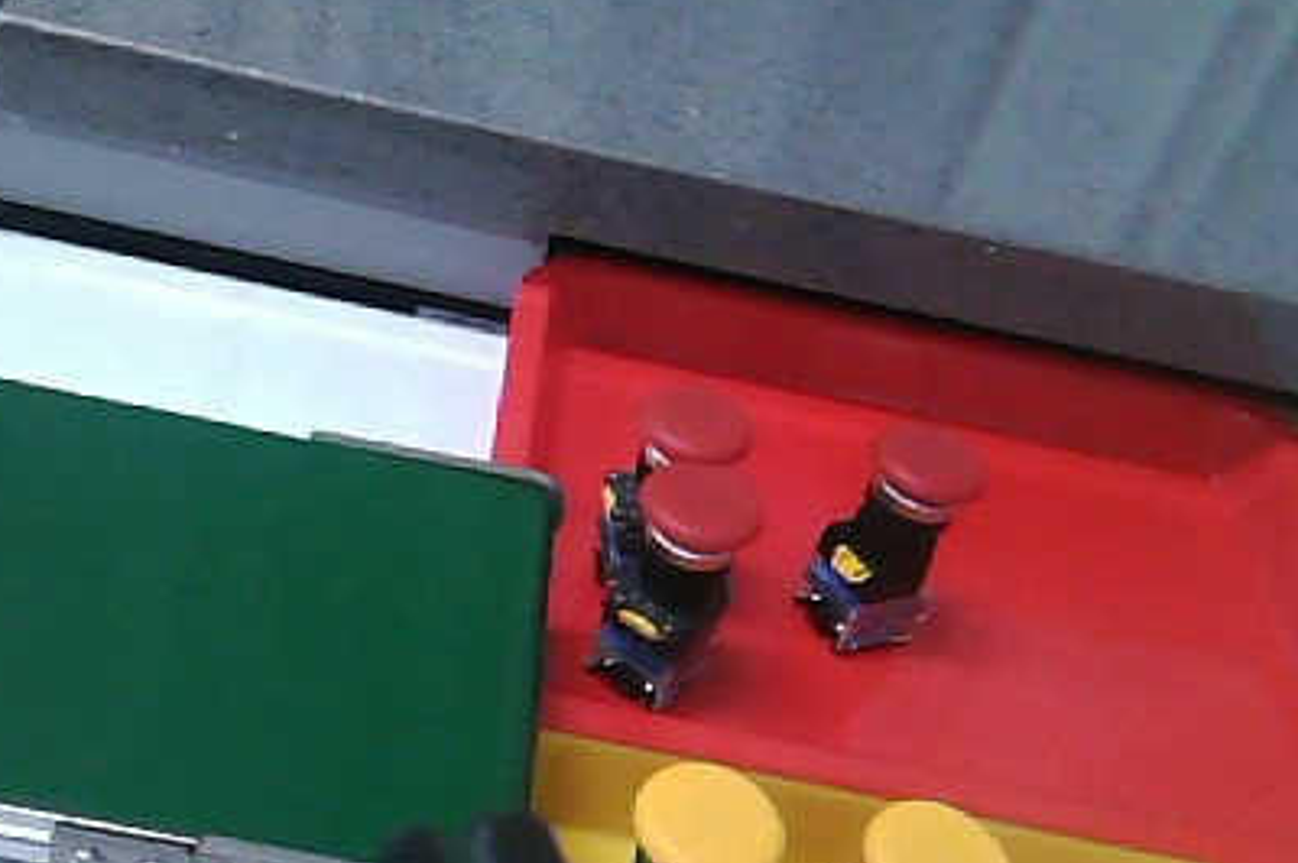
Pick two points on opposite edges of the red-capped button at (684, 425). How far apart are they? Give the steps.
Real size ≈ 3.5 cm
Edges: (644, 425), (751, 425)
Apparent size = 751 - 644 = 107 px
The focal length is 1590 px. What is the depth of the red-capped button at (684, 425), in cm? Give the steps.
Distance = focal length · real size / apparent size = 1590 · 3.5 / 107 = 52.0 cm
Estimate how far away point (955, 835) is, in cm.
40.0
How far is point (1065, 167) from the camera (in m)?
0.654
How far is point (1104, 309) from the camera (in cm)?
61.4
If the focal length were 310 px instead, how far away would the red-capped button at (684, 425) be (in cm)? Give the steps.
Distance = focal length · real size / apparent size = 310 · 3.5 / 107 = 10.1 cm
